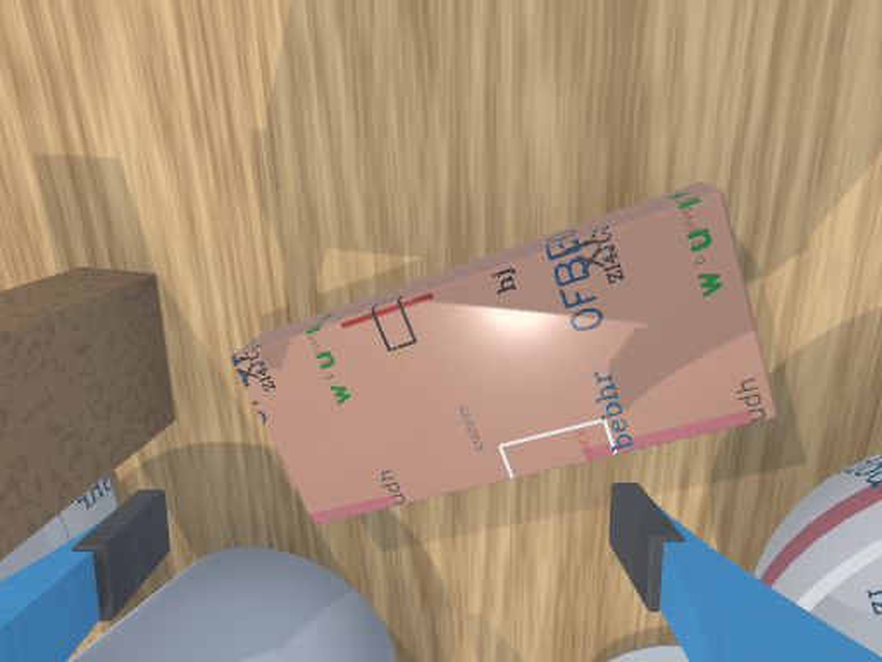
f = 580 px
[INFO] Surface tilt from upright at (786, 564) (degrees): 13
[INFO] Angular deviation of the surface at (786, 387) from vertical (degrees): 90
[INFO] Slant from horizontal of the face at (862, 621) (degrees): 46
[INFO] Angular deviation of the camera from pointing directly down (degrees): 22
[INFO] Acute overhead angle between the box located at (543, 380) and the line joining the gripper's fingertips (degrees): 21
